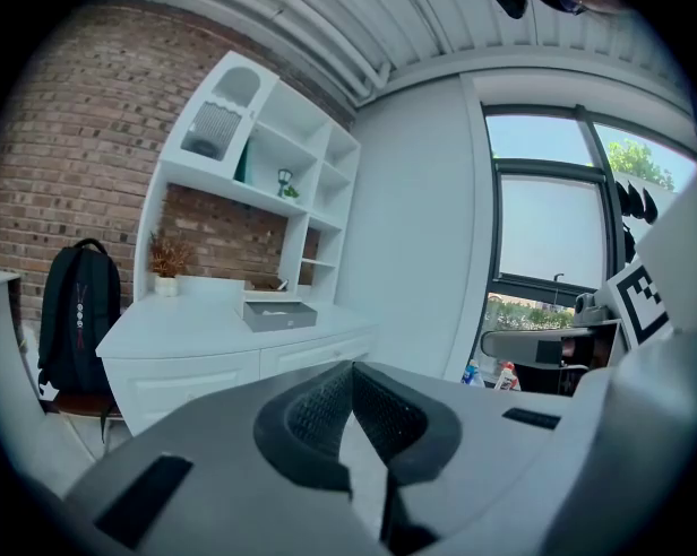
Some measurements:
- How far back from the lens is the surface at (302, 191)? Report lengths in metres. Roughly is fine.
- 0.89 metres
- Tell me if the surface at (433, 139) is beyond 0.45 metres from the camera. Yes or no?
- Yes
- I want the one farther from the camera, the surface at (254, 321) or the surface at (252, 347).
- The surface at (254, 321)
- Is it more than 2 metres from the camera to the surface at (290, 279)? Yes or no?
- No
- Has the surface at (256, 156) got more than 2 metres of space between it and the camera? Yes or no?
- No
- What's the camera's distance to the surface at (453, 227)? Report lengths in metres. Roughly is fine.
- 0.81 metres
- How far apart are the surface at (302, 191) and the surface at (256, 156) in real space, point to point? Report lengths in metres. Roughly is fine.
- 0.35 metres
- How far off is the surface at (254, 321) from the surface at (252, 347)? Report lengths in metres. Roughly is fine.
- 0.09 metres
